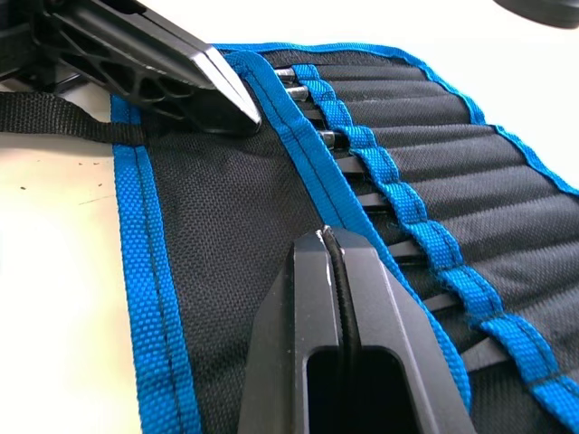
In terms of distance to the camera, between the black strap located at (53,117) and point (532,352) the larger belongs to the black strap located at (53,117).
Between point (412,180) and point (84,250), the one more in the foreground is point (84,250).
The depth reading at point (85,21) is 0.110 m.
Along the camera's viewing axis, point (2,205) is 0.108 m out.
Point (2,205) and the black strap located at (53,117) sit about 0.033 m from each other.
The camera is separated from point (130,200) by 0.107 m.
